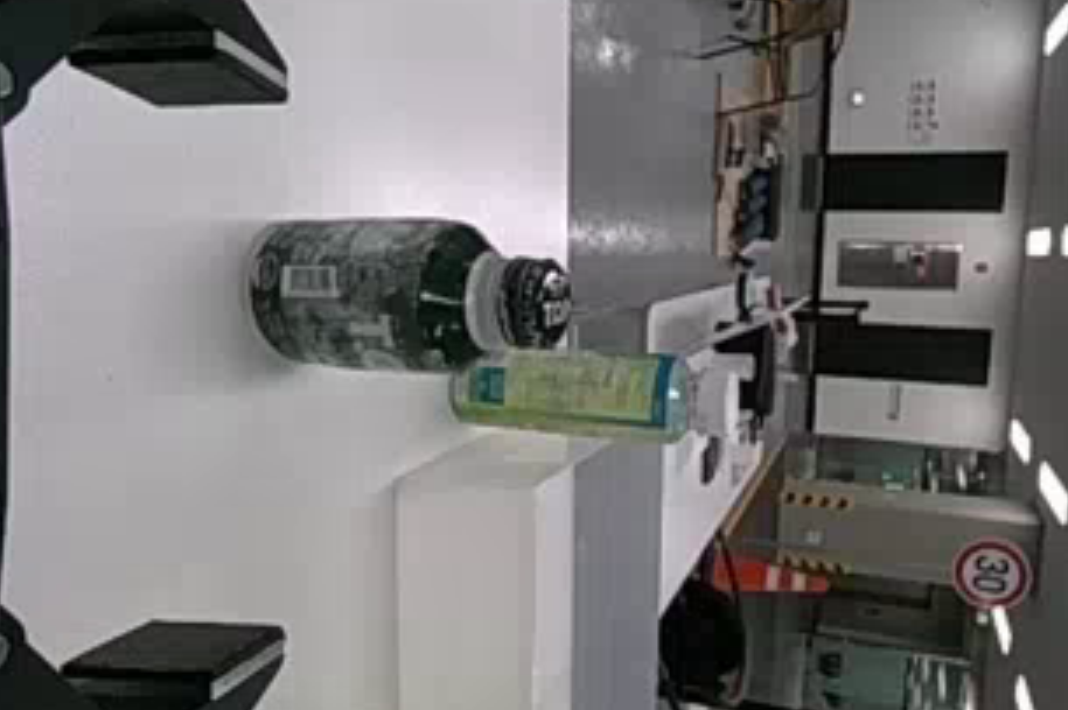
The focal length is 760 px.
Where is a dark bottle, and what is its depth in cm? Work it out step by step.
Pixel: (383, 295)
Edge pixels: (250, 295), (569, 295)
Span in pixels = 569 - 250 = 319 px
Real span ≈ 13.6 cm
Depth = focal length · real span / span in pixels = 760 · 13.6 / 319 = 32.4 cm
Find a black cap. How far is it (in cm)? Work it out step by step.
Pixel: (537, 285)
Edge pixels: (535, 260), (535, 348)
Span in pixels = 348 - 260 = 88 px
Real span ≈ 3.6 cm
Depth = focal length · real span / span in pixels = 760 · 3.6 / 88 = 31.1 cm
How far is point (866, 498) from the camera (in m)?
8.006
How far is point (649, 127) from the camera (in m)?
3.557
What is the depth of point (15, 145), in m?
0.234
